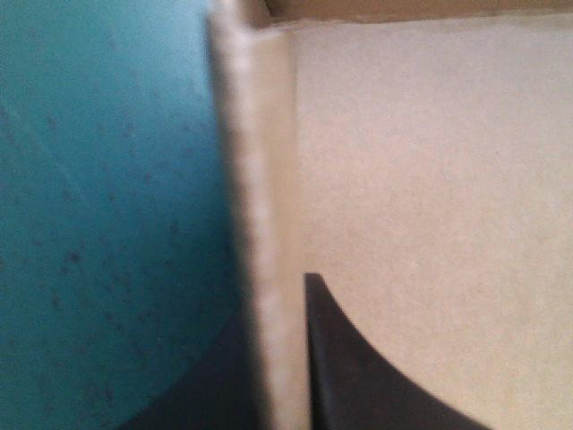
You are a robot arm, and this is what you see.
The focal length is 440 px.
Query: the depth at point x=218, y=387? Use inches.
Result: 2.7
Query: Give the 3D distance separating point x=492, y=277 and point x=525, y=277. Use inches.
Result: 0.5
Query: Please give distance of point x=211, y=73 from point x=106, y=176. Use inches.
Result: 2.2
